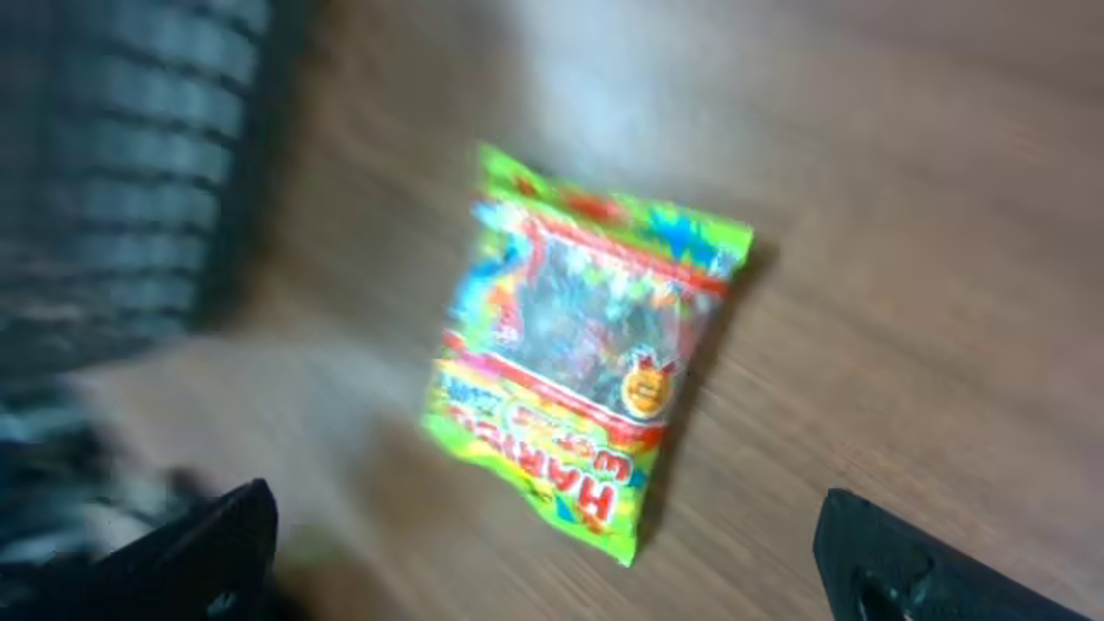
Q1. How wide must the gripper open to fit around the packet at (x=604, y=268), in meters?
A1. Roughly 0.125 meters.

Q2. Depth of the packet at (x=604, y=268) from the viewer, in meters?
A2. Roughly 0.259 meters.

